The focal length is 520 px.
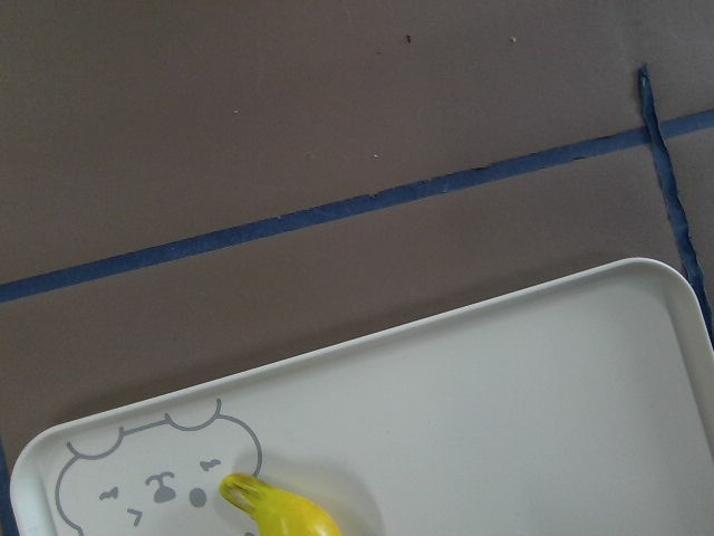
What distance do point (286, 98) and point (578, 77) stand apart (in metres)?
0.168

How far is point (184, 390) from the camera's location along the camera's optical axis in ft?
0.918

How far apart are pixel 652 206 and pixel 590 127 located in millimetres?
57

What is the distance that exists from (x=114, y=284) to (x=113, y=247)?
0.021 meters

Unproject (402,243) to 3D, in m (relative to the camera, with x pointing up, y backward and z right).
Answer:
(0.015, -0.293, 0.025)

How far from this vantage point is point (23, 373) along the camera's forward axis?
0.285 meters

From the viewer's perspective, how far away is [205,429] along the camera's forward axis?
284 mm

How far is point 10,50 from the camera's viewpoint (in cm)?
29.2

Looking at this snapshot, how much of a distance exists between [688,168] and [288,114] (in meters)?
0.232

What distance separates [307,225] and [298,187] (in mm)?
22

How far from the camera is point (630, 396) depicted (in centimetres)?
29.0

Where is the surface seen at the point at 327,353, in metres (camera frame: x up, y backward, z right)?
(-0.045, -0.286, -0.017)

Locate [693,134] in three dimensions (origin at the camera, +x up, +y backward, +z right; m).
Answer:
(0.079, -0.299, 0.194)

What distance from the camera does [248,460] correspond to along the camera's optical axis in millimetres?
284

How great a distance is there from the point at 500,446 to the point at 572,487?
4.7 centimetres

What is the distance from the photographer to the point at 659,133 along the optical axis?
0.979ft

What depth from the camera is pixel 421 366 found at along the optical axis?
289 millimetres

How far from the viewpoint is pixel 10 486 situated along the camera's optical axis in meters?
0.271
